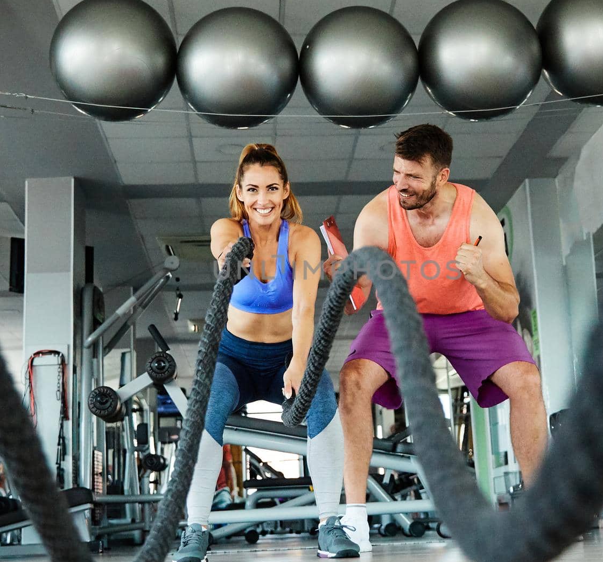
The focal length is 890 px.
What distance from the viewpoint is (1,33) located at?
430cm

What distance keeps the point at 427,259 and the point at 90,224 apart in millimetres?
5081

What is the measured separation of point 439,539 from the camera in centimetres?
431

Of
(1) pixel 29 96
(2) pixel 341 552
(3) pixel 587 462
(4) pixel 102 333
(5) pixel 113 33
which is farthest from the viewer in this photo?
(4) pixel 102 333

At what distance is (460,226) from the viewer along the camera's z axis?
2514 mm

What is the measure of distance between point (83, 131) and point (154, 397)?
5.58 meters

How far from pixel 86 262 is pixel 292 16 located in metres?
3.19

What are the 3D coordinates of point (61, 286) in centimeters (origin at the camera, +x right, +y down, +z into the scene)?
(-163, 4, 615)

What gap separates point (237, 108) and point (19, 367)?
14.4ft

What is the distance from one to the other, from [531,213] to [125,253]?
3.54 metres

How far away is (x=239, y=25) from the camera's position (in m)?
3.24

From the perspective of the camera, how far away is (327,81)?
3191 mm

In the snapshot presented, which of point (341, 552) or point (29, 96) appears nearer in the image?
point (341, 552)

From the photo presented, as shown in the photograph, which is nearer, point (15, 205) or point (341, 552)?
point (341, 552)

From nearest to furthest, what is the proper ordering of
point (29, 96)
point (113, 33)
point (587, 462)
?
point (587, 462)
point (113, 33)
point (29, 96)

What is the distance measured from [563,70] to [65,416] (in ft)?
12.8

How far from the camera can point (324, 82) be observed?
3.20 meters

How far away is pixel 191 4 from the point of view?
408 centimetres

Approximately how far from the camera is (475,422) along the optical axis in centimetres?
861

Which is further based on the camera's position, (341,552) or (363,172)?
(363,172)

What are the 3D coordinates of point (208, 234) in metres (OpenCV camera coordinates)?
(-0.77, -0.39, 7.50)

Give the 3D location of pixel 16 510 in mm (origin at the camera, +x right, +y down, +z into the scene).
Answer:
(-1545, 1243, 4945)

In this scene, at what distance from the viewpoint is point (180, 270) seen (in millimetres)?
8510
